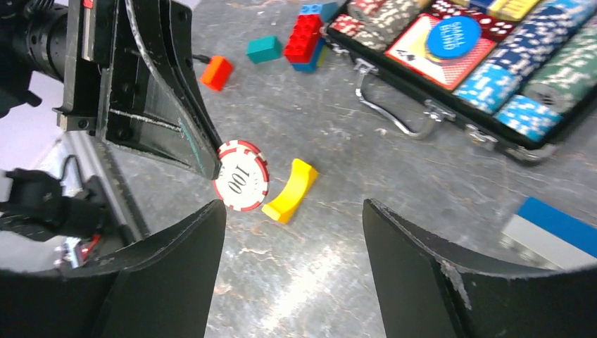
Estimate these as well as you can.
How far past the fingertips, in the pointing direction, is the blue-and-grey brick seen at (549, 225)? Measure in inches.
1.3 inches
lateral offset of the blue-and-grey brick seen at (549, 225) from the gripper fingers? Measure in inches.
right: 7.8 inches
